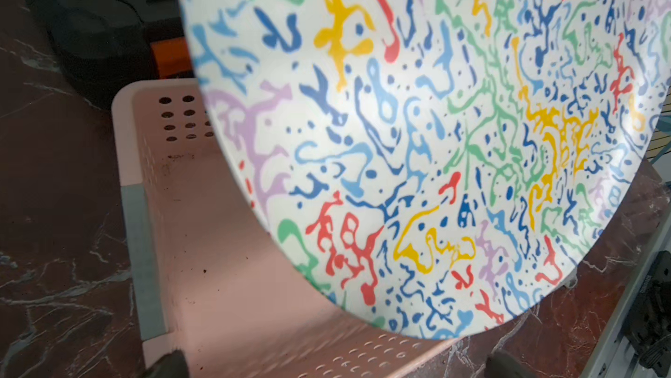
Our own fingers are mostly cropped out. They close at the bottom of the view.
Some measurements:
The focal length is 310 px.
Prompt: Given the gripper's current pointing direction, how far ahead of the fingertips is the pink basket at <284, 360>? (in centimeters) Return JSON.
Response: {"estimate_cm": 10.5}

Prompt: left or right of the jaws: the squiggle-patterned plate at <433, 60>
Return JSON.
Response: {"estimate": "right"}

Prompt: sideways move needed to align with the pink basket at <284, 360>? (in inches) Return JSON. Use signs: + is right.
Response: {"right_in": -1.6}

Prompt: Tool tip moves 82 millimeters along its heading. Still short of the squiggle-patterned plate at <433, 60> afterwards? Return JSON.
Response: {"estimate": false}

